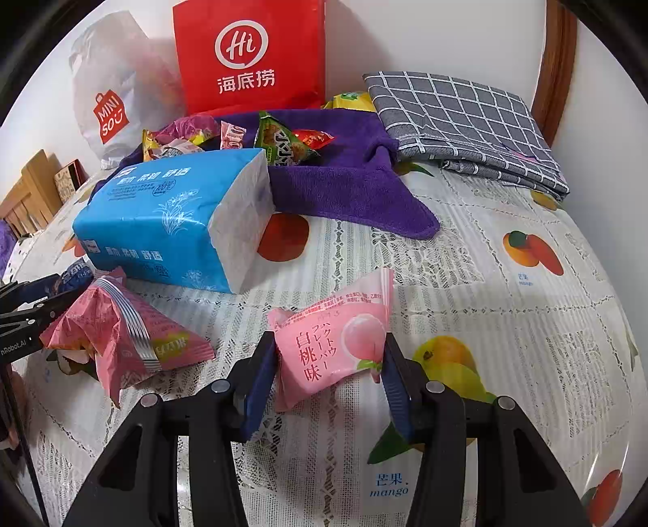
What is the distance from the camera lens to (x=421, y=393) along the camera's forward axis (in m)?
0.069

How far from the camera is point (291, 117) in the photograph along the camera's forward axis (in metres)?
0.303

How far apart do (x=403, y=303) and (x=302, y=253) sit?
0.240 ft

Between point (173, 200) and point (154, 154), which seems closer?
point (173, 200)

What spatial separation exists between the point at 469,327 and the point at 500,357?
28mm

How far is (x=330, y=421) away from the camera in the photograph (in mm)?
98

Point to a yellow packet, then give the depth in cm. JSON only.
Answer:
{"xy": [352, 101], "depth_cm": 30.5}

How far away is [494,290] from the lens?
0.144 metres

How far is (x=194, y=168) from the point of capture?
0.129 meters

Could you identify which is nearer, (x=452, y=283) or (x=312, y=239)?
(x=452, y=283)

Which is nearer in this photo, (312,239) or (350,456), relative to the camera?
(350,456)

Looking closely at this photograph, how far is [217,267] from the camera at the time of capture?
12.5 cm

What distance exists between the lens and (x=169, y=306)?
13.5 cm

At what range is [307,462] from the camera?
84 millimetres

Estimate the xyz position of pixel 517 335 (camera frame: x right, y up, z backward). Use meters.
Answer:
(0.119, -0.038, -0.122)

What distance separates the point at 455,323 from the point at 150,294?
198 millimetres

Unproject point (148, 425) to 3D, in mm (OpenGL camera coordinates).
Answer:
(-51, -42, -47)
